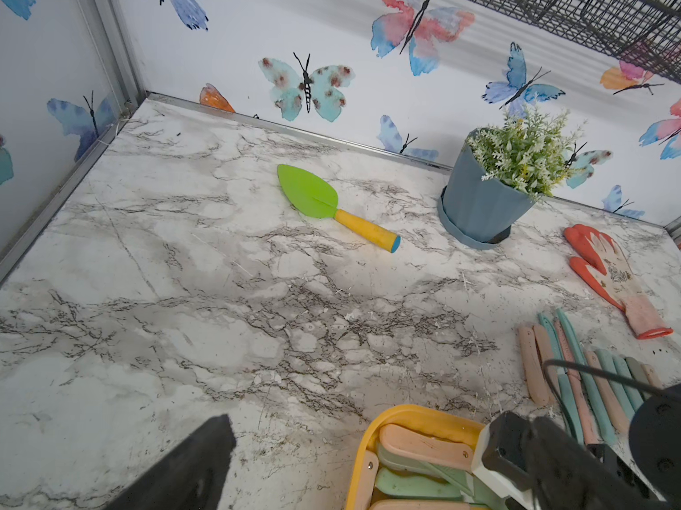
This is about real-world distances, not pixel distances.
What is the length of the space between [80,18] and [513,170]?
599 mm

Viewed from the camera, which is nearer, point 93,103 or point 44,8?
point 44,8

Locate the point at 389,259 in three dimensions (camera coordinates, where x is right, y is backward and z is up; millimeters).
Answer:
(73, -428, -7)

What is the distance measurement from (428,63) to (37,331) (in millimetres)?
582

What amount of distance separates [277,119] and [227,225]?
0.256 metres

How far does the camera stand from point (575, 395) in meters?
0.357

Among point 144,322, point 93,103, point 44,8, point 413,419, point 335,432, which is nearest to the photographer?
point 413,419

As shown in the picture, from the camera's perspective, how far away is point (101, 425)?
0.910 feet

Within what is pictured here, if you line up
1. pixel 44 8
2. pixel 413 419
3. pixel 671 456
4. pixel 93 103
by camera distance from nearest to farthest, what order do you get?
pixel 671 456, pixel 413 419, pixel 44 8, pixel 93 103

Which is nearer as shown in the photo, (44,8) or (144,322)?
(144,322)

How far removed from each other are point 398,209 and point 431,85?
0.214m

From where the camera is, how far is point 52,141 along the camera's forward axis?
433mm

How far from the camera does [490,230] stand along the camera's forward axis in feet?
1.448

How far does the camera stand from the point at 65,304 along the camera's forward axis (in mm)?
325

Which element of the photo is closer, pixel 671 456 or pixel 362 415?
pixel 671 456

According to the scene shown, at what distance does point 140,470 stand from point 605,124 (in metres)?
0.820

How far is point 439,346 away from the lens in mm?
369

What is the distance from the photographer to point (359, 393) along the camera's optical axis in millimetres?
324

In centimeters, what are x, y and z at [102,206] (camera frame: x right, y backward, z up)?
(-27.8, -39.0, 5.4)

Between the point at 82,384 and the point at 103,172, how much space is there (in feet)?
0.822

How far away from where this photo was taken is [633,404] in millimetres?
364

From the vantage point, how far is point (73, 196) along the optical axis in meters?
0.389

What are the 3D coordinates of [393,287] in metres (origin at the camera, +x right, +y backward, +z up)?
(0.075, -0.404, -0.042)
